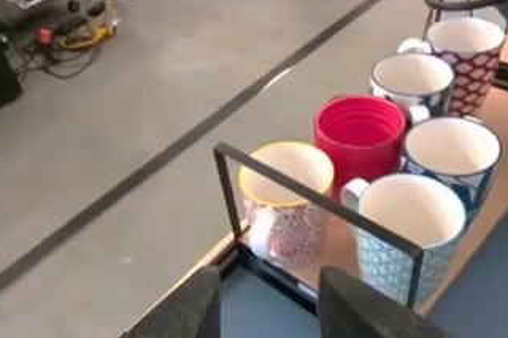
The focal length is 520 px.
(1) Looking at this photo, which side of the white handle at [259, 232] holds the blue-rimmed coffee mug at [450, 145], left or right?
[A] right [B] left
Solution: A
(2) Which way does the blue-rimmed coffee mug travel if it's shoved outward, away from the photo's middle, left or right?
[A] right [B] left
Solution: A
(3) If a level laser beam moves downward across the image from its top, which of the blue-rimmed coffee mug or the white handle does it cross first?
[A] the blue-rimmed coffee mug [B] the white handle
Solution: A
